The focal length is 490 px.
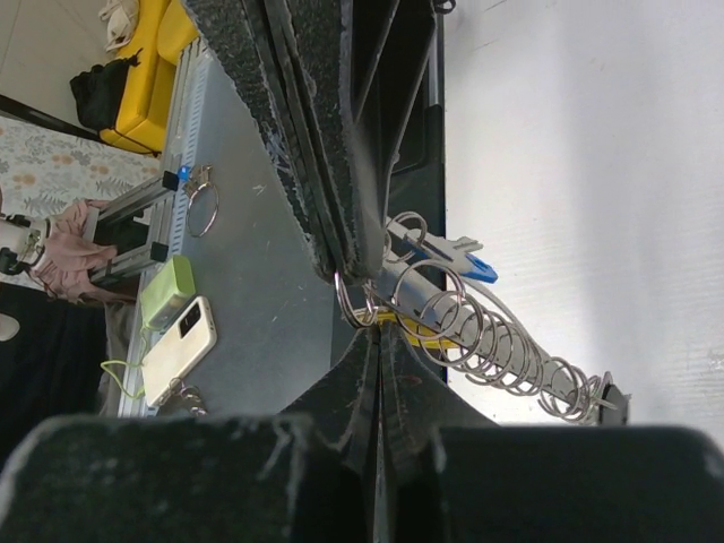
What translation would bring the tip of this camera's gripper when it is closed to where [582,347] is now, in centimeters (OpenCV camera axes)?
(15.0, 3.5, 18.7)

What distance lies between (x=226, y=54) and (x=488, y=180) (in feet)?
1.165

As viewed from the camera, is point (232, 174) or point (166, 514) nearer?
point (166, 514)

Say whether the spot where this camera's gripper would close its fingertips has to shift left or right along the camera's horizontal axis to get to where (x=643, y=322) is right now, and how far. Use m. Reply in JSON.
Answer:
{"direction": "right", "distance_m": 0.181}

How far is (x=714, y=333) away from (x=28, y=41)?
9.467ft

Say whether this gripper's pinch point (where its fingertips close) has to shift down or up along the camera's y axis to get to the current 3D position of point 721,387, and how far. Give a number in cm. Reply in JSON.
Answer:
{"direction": "down", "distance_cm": 5.0}

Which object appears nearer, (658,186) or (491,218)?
(658,186)

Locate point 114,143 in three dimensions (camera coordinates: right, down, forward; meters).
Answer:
(-1.195, -0.622, 2.418)

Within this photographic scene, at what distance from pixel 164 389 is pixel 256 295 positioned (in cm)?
20.4

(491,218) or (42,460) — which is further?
(491,218)

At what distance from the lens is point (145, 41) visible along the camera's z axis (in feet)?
7.783

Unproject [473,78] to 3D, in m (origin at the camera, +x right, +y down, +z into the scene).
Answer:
(0.107, -0.184, 0.461)

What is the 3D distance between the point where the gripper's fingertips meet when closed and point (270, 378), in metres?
0.430

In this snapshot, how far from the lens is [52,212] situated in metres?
2.234

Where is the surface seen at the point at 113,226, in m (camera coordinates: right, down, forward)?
(-0.474, -0.085, 0.955)

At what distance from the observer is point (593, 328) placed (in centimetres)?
33.4

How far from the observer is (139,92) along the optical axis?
2.269 metres

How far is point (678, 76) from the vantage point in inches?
13.26

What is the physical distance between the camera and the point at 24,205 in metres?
2.175

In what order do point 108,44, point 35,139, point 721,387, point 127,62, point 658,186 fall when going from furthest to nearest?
point 108,44
point 127,62
point 35,139
point 658,186
point 721,387

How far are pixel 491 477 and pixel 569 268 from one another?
0.357 m

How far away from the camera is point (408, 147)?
1.601 feet

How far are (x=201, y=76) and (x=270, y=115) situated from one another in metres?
0.867

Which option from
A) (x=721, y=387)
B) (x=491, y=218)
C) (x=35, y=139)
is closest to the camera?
(x=721, y=387)

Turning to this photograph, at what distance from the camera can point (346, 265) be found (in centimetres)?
11.7

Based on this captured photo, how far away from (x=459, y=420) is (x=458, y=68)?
0.467m

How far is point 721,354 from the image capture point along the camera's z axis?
0.281 m
